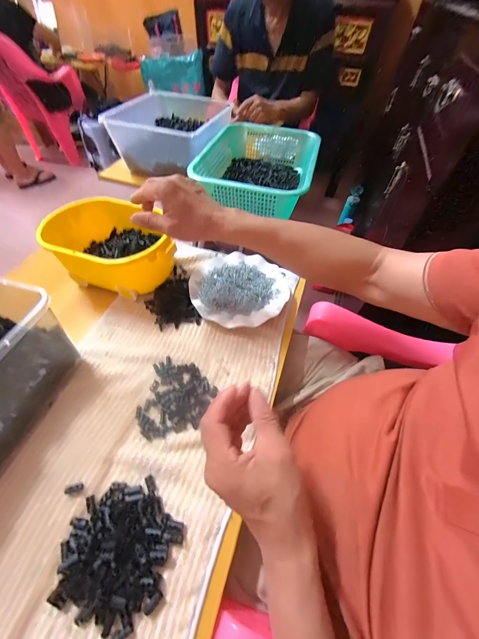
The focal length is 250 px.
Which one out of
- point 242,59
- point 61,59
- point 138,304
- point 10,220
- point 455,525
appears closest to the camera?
point 455,525

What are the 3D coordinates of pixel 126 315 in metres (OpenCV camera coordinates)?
(-0.211, -0.007, 0.461)

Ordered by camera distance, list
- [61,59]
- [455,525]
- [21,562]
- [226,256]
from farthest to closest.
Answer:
[61,59] > [226,256] > [21,562] > [455,525]

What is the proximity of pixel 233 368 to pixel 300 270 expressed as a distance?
18.8 centimetres

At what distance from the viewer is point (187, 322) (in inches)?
17.56

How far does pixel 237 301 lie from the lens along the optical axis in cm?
46.5

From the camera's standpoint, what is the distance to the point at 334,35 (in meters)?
1.081

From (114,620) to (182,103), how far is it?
3.760 ft

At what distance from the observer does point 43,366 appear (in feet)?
1.080

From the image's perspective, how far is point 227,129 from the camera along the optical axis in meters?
0.741

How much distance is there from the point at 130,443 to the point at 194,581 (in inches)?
6.47

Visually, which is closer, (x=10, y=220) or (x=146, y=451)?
(x=146, y=451)

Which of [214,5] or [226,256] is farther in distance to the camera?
[214,5]

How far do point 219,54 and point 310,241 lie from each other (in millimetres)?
1226

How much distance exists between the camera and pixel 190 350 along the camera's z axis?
414 millimetres

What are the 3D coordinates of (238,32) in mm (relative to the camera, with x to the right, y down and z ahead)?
(-5, -1173, 1004)

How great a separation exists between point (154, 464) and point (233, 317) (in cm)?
24.9

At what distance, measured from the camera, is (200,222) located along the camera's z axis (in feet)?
1.090

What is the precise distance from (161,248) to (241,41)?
123.9 centimetres

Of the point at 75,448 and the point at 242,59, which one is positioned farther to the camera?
the point at 242,59

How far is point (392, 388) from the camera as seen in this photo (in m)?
0.286

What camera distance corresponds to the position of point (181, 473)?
0.306 m

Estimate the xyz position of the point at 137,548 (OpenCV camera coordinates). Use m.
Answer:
(-0.108, 0.242, 0.260)
